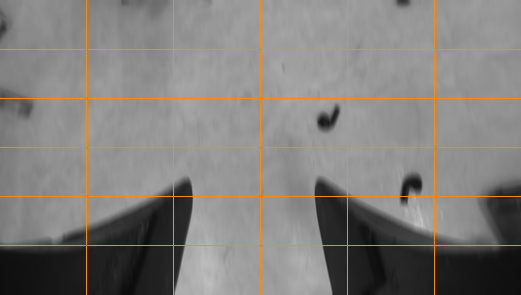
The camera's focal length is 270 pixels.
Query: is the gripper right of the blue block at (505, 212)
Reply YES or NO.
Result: NO
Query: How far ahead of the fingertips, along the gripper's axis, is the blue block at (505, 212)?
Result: approx. 0.025 meters
